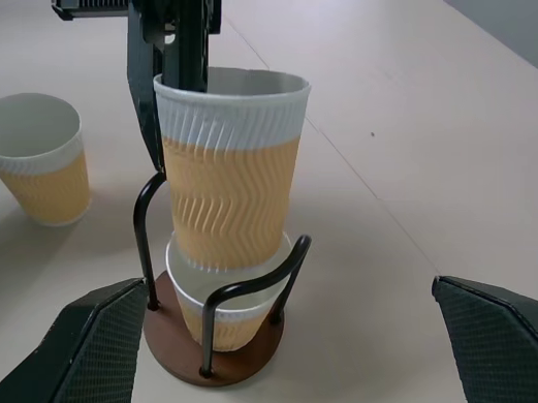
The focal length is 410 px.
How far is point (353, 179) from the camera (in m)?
0.409
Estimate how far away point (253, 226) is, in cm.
18.6
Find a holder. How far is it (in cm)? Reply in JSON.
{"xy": [192, 362], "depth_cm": 27.8}
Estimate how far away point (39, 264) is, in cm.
31.6
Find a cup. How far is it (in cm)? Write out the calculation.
Position in the image: (27, 133)
Opposite edges: (5, 183), (80, 124)
Size in the image = √((80 − 5)² + (183 − 124)²) = 95 px
True size ≈ 6.6 cm
Distance = focal length × true size / size in the image = 410 × 6.6 / 95 = 28.5 cm
